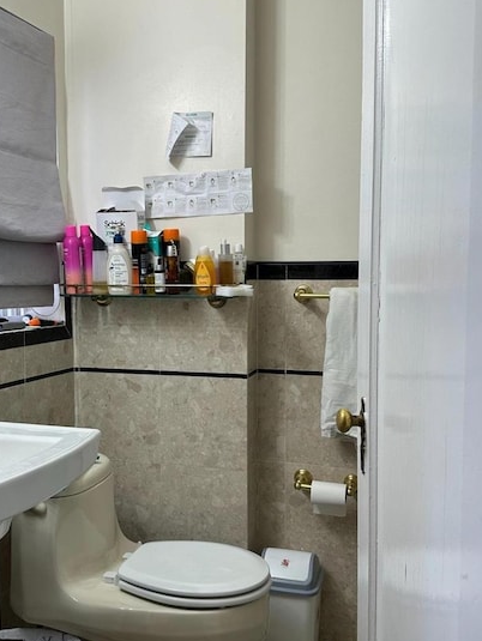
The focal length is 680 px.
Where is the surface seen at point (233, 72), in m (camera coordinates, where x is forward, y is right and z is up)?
(2.14, -0.03, 0.77)

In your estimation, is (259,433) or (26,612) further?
(259,433)

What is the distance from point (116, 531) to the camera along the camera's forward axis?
2043 mm

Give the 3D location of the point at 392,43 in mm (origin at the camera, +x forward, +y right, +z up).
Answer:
(980, 209, 384)

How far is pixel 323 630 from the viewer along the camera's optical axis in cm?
229

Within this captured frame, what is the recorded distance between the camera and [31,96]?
207cm

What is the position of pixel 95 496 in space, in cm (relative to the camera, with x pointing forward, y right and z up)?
(189, -41, -50)

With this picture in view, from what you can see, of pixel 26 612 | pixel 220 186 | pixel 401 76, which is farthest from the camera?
pixel 220 186

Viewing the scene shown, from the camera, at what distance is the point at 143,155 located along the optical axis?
2222 mm

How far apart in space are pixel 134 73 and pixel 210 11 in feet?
1.00

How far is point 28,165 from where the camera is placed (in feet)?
6.67

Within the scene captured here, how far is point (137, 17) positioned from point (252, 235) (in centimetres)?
79

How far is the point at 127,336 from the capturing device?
7.45 ft

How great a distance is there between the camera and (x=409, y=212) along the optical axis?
0.83 meters

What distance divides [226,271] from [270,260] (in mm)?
220

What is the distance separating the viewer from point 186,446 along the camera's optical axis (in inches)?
88.4

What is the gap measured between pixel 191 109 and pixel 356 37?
1.81ft

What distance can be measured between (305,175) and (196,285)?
52 centimetres

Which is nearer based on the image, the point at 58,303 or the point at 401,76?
the point at 401,76

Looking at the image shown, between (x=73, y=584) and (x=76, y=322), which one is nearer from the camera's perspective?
(x=73, y=584)

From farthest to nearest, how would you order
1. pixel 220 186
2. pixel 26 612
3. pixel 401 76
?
pixel 220 186 > pixel 26 612 > pixel 401 76

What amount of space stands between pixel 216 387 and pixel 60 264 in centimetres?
66

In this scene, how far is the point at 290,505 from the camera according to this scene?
7.56ft
